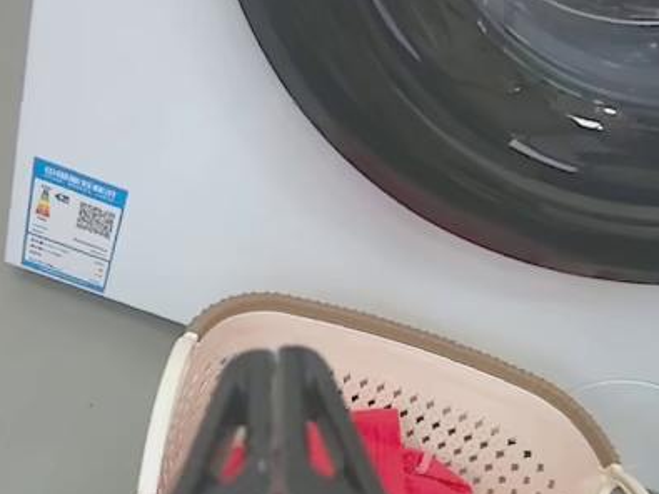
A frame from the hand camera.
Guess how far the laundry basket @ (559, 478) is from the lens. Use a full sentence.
Measured from the camera, the laundry basket @ (559, 478) is 0.573 metres away.
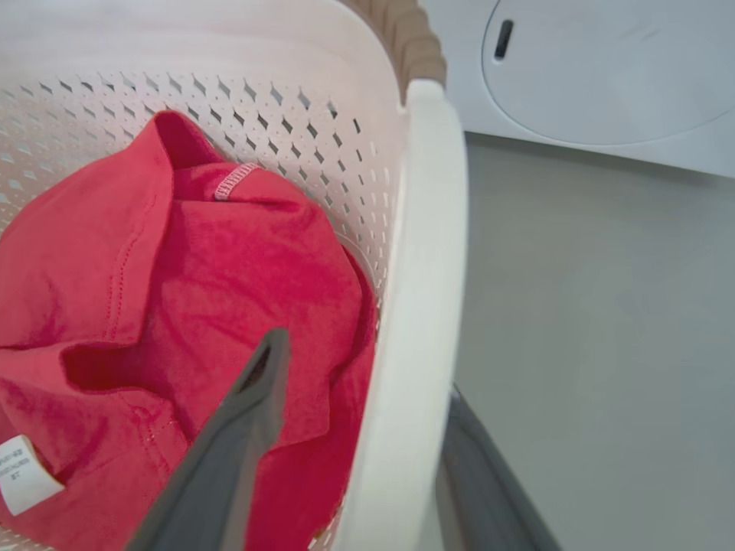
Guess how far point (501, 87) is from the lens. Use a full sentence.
Measured from the camera, point (501, 87) is 0.231 metres away.
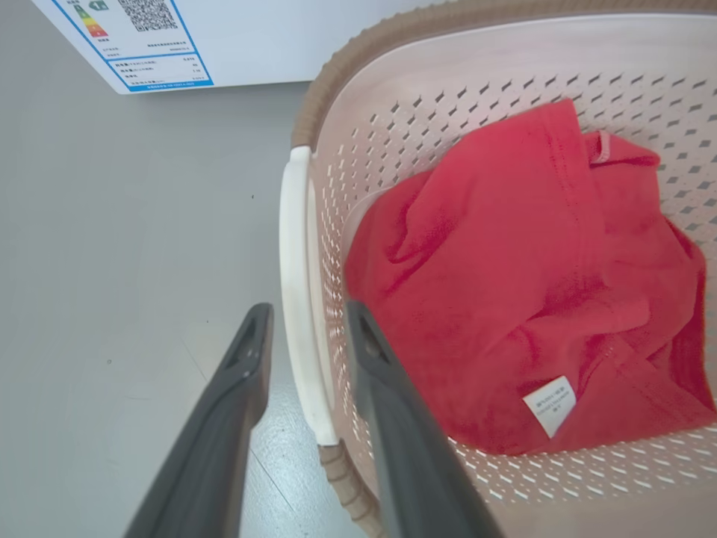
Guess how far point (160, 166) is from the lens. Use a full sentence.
Measured from the camera, point (160, 166) is 0.298 metres away.
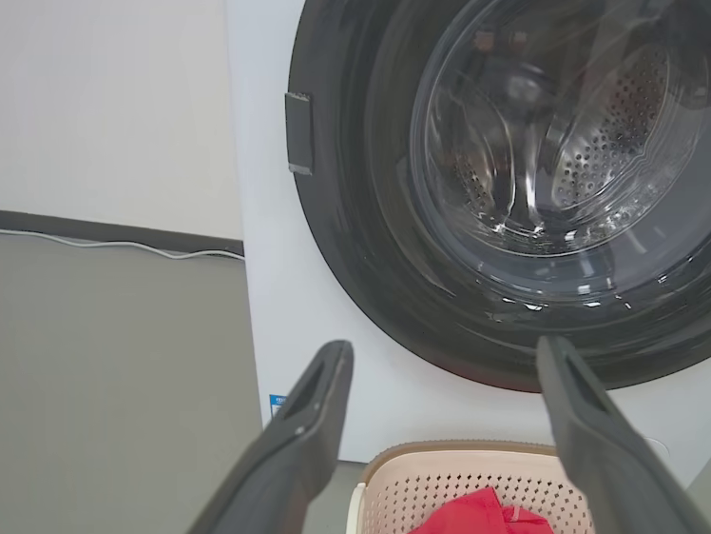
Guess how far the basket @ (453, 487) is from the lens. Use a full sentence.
Measured from the camera, the basket @ (453, 487) is 0.562 metres away.
